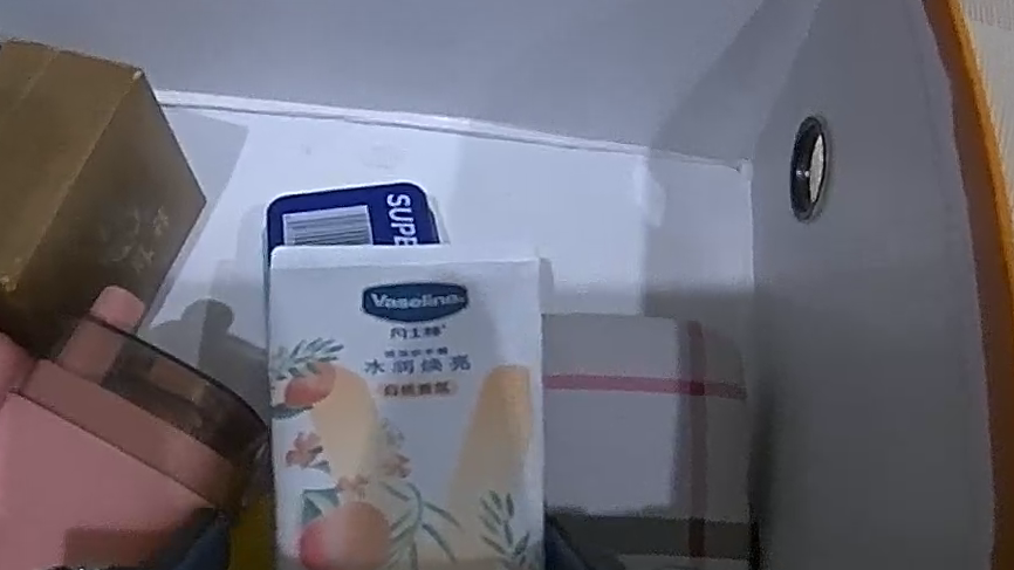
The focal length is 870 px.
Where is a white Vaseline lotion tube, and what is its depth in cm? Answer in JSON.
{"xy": [405, 458], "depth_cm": 12.7}
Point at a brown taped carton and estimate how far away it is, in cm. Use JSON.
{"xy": [50, 200], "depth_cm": 16.4}
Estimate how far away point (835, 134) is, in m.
0.156
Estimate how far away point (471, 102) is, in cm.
22.0
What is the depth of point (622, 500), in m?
0.166
